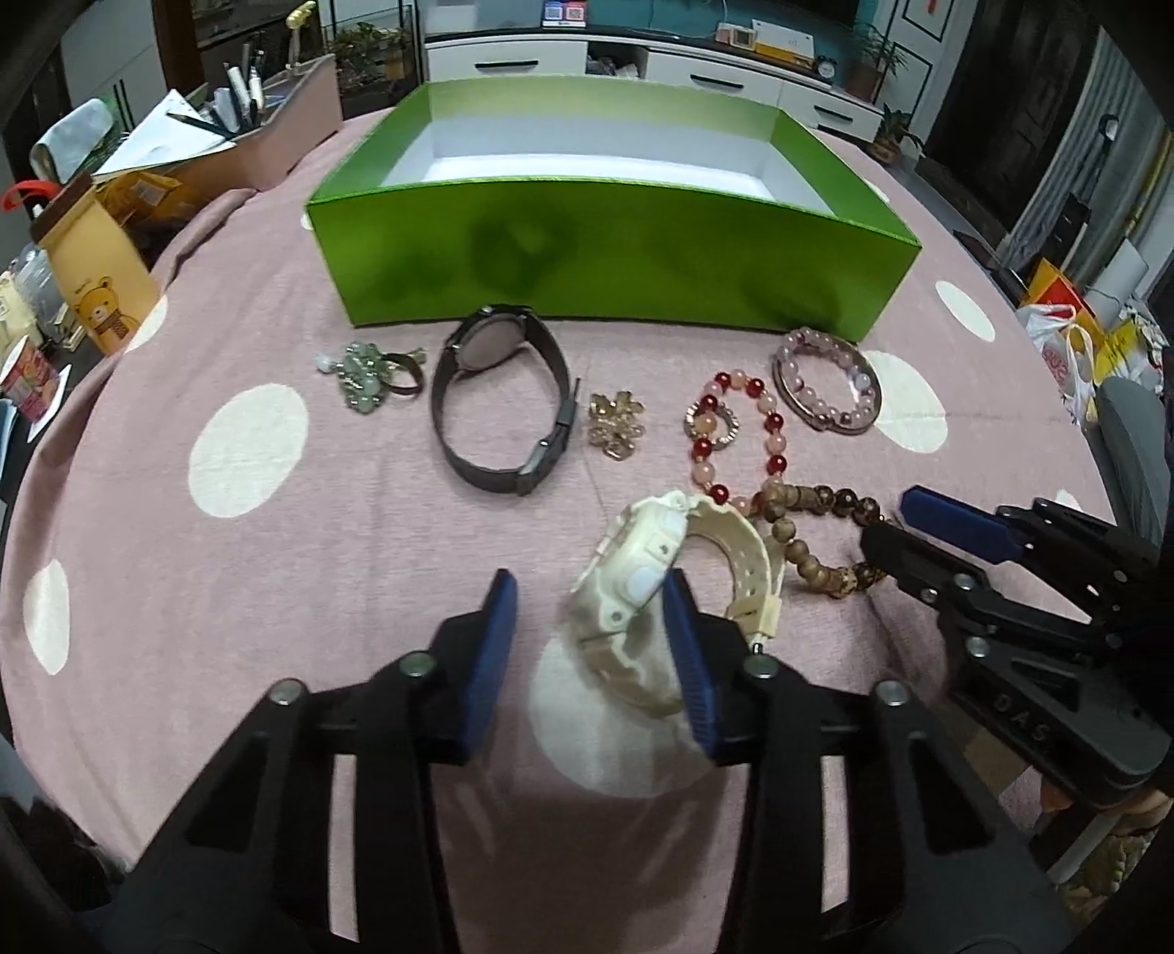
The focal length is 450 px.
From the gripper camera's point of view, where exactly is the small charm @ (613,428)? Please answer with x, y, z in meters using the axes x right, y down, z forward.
0.010, -0.013, 0.164
